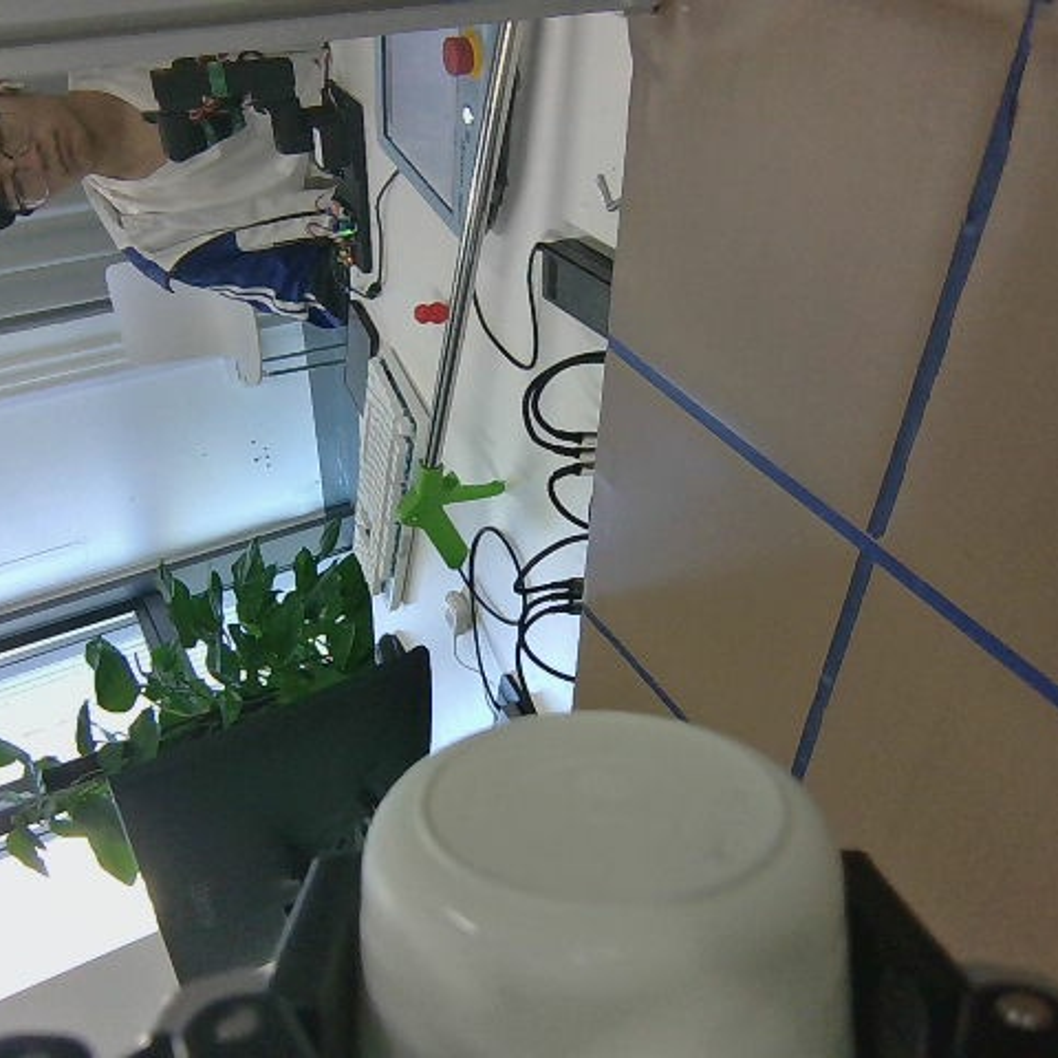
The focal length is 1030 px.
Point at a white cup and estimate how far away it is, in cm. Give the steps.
Location: (594, 882)
Opposite edges: (364, 884), (840, 884)
Apparent size = 840 - 364 = 476 px
Real size ≈ 5.3 cm
Depth = focal length * real size / apparent size = 1030 * 5.3 / 476 = 11.5 cm
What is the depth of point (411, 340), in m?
1.16
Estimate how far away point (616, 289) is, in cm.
64.5
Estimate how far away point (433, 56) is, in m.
0.86
